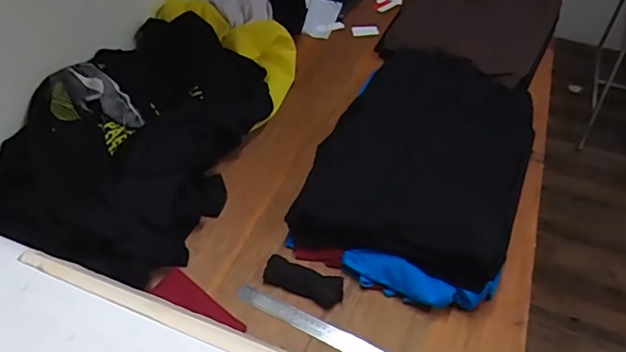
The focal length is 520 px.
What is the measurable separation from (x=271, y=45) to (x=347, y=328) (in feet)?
2.084

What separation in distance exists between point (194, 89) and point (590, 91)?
1.807 meters

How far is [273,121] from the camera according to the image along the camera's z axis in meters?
1.090

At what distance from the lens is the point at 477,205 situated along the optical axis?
0.898m

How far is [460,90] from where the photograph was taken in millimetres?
1072

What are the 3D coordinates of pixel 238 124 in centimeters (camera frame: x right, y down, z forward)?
(-14.5, -10.0, 100.0)

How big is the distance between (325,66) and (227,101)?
30.0cm

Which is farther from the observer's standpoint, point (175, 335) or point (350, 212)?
point (350, 212)

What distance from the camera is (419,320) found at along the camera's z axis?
2.612 feet

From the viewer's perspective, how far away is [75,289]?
2.054ft

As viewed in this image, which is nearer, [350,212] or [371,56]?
[350,212]

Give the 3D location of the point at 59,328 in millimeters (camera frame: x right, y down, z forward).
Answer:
(-293, 177, 594)

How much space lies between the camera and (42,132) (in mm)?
867

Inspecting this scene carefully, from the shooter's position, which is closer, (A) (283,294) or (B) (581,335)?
(A) (283,294)

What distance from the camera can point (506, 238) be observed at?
0.850 metres

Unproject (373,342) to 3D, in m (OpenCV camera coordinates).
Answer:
(0.090, 0.248, 0.764)

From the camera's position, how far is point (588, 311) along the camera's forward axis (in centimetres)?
169.0

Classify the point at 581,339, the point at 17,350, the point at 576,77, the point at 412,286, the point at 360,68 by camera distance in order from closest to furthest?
1. the point at 17,350
2. the point at 412,286
3. the point at 360,68
4. the point at 581,339
5. the point at 576,77

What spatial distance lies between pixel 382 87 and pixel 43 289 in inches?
30.15

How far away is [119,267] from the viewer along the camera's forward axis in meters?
0.800

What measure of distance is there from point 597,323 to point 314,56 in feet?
4.153

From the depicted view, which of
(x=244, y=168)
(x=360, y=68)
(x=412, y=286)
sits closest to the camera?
(x=412, y=286)

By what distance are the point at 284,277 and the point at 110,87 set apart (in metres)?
0.465
